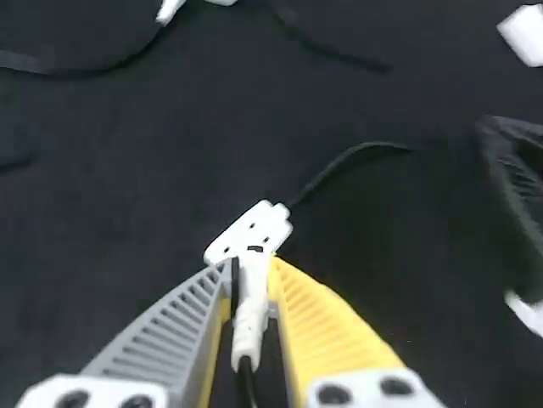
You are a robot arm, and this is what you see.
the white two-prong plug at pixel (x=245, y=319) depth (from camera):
12.0 cm
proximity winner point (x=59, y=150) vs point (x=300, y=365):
point (x=300, y=365)
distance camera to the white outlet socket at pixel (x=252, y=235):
23.2 cm
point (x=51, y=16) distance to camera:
25.6 cm
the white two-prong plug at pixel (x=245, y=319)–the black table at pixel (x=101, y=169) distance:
15.9 cm
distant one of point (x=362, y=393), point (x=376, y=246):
point (x=376, y=246)
